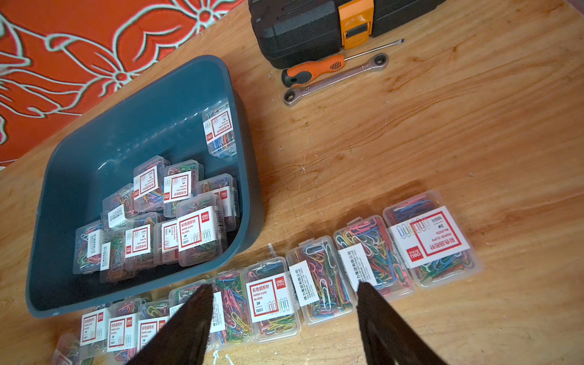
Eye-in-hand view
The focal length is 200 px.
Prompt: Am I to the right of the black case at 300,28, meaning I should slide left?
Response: no

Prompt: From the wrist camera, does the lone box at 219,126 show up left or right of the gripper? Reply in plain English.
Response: The lateral correction needed for the lone box at 219,126 is to the left.

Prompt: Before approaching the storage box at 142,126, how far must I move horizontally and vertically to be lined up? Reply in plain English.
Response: To center the storage box at 142,126 on the tool axis, the gripper moves 242 millimeters to the left and 7 millimeters up.

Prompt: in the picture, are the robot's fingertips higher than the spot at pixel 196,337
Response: Yes.

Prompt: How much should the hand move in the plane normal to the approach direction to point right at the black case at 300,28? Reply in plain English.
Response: To line the gripper up with the black case at 300,28 in its own frame, it should move 15 millimeters to the right and 128 millimeters up.

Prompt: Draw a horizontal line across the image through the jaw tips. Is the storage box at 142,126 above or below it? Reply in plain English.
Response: In the image, the storage box at 142,126 is above the jaw tips.

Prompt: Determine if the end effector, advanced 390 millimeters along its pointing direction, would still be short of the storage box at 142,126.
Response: no

